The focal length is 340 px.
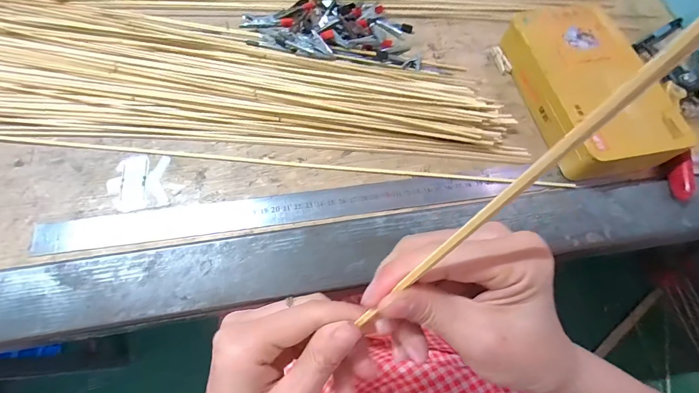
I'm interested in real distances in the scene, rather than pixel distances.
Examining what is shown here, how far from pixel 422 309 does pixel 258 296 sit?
0.15m

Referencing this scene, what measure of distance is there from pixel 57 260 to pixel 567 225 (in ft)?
1.44

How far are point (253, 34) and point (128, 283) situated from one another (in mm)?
278

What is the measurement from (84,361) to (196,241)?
2.412ft

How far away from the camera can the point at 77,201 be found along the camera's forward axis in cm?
29.1

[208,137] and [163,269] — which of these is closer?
[163,269]

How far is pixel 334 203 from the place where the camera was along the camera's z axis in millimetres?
305

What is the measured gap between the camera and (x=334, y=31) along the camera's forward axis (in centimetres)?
36.2

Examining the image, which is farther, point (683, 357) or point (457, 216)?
point (683, 357)

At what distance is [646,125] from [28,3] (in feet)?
2.12

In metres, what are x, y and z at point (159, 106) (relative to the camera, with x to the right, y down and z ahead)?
(-0.185, -0.088, 0.324)

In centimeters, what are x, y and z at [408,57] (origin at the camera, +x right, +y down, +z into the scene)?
(6.4, -15.4, 37.4)

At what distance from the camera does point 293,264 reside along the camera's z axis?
0.27 meters

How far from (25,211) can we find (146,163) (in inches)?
4.10

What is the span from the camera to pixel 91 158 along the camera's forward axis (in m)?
0.31

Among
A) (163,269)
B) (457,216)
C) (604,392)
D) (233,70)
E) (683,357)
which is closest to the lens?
(604,392)

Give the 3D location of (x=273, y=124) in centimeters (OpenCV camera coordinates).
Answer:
(-7.4, -7.0, 32.6)

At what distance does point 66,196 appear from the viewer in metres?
0.29

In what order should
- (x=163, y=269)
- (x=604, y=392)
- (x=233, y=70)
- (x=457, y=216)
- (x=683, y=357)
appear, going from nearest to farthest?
(x=604, y=392) → (x=163, y=269) → (x=457, y=216) → (x=233, y=70) → (x=683, y=357)

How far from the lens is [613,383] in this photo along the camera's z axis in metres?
0.19

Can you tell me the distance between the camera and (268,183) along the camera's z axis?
0.31 meters

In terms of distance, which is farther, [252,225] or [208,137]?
[208,137]

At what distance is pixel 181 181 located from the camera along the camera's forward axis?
0.998 ft
